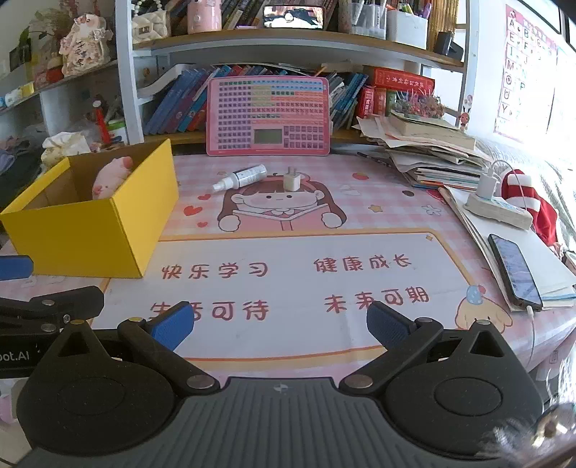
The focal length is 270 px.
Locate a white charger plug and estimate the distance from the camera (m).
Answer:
(292, 180), 0.498 m

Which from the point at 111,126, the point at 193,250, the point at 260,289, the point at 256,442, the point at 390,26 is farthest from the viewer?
the point at 111,126

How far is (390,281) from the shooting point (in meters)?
0.322

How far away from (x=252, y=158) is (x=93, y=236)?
45.4 cm

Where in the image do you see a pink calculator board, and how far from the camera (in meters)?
[268,117], 0.641 meters

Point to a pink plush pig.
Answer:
(110, 176)

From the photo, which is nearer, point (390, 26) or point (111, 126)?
point (390, 26)

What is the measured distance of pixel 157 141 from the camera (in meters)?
0.410

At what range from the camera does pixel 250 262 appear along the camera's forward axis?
1.141ft

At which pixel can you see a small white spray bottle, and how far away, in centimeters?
(239, 177), 49.4 centimeters

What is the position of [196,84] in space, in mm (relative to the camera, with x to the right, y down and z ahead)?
(-234, -440, 647)

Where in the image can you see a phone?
(515, 273)

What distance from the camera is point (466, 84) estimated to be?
1.749ft

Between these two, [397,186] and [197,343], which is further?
[397,186]

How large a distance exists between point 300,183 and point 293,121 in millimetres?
218

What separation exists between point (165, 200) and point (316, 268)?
0.265m

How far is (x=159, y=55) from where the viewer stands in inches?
28.05

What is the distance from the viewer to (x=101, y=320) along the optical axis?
259mm

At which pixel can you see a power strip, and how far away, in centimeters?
(499, 208), 41.0 centimeters

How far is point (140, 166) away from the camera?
31.1cm

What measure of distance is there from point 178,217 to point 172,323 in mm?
359

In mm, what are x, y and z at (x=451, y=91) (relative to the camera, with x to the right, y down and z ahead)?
(640, -547, 728)

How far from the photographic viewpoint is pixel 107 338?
73 mm
